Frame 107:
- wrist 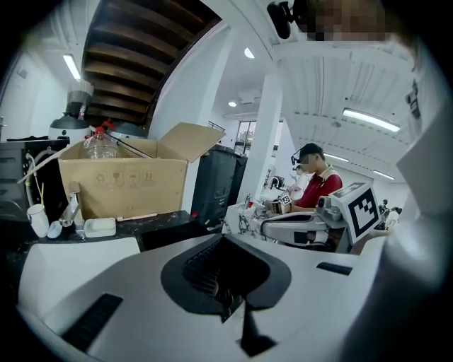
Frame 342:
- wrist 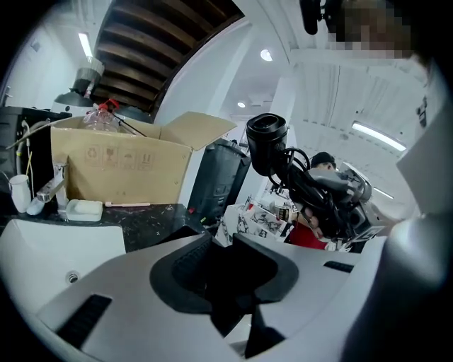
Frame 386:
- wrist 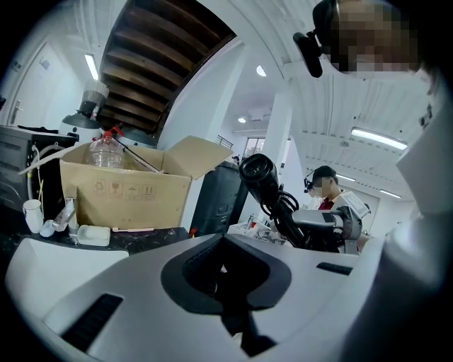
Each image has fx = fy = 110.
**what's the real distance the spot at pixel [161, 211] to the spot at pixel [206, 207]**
60.9 cm

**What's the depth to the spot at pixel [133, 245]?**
28.8 cm

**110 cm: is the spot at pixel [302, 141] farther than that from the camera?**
Yes

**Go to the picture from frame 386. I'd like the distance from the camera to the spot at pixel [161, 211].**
42.2 cm

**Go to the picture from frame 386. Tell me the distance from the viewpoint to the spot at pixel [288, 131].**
128.9 cm

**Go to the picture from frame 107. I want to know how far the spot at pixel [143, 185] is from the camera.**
36.8 cm

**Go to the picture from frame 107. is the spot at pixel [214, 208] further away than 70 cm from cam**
Yes

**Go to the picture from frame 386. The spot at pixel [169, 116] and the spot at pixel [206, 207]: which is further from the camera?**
The spot at pixel [169, 116]

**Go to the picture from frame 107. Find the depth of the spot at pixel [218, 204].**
122.5 cm

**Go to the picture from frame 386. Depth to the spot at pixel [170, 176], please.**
39.1 cm

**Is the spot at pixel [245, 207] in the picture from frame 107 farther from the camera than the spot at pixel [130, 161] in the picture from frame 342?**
Yes

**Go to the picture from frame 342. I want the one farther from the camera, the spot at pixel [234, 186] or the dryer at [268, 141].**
The spot at pixel [234, 186]

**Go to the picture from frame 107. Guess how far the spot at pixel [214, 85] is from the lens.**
68.3 cm

